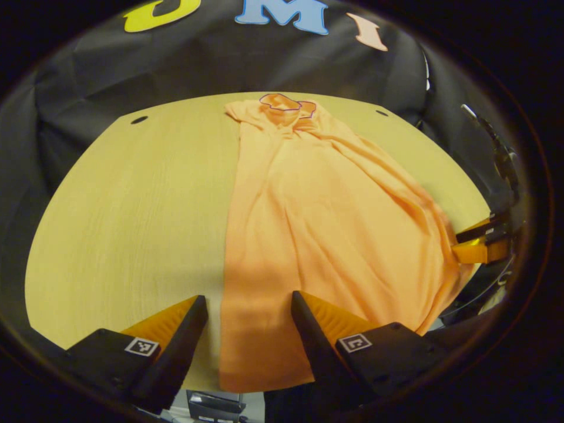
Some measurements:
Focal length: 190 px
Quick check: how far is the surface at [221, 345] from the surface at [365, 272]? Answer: Roughly 15.1 centimetres.
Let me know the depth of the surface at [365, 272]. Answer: Roughly 16.6 centimetres.
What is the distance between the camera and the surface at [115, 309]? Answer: Roughly 10.2 centimetres.
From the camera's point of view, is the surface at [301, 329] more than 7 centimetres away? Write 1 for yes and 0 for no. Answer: 1
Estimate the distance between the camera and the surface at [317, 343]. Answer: Roughly 7.4 centimetres.
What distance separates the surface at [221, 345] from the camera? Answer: Roughly 10.9 centimetres.
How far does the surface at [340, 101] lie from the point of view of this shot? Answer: Roughly 60.8 centimetres.
